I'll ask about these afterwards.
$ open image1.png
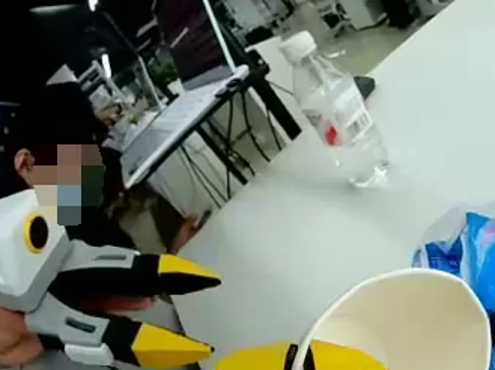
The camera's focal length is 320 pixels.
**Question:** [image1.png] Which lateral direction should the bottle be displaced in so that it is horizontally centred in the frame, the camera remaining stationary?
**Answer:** left

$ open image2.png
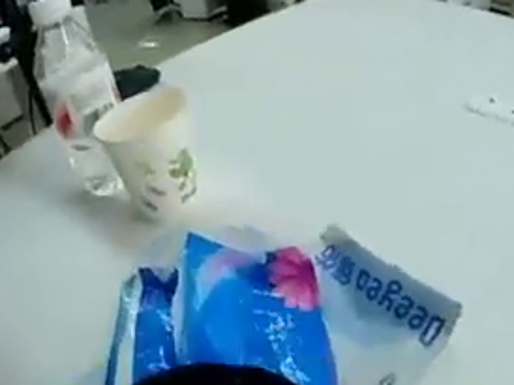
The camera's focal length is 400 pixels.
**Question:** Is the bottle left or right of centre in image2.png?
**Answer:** left

